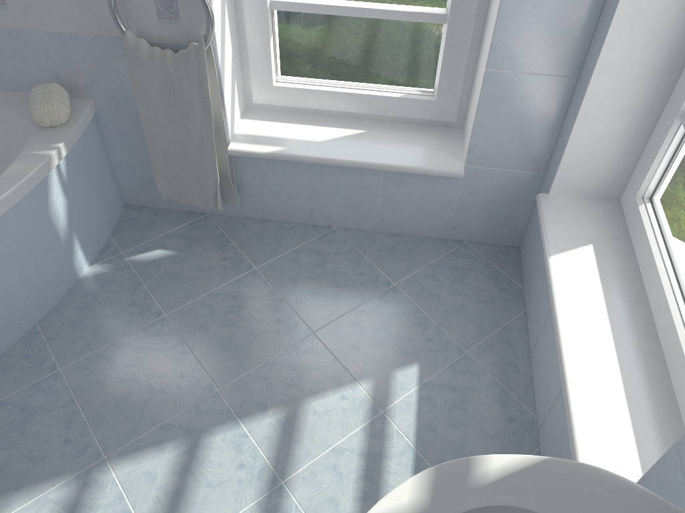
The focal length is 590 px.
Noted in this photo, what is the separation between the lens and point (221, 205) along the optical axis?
6.67 feet

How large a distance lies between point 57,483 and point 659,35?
1.84 metres

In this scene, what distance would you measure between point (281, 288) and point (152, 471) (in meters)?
0.68

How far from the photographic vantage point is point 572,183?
175cm

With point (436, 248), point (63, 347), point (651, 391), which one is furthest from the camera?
point (436, 248)

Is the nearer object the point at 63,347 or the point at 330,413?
the point at 330,413

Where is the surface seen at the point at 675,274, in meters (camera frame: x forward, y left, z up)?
(1.38, -0.78, -0.04)

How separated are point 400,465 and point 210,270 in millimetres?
899

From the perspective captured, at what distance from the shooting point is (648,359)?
1.39 m

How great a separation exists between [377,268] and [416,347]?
13.3 inches

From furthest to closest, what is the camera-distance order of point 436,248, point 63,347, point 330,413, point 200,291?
1. point 436,248
2. point 200,291
3. point 63,347
4. point 330,413

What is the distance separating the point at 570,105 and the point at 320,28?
0.78m

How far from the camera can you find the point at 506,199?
1955 mm

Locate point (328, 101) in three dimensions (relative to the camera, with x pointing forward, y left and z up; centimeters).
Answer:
(199, 5, 52)

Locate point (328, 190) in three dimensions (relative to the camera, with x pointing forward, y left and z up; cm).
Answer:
(203, 5, 23)

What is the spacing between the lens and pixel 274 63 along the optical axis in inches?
76.0

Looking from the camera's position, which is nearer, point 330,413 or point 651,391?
point 651,391

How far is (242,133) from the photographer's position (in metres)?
1.97

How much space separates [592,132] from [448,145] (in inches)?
18.4

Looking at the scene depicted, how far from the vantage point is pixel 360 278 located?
199cm

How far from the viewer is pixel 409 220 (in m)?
2.08

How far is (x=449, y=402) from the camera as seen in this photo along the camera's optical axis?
1.68 metres

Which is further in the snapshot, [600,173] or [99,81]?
[99,81]
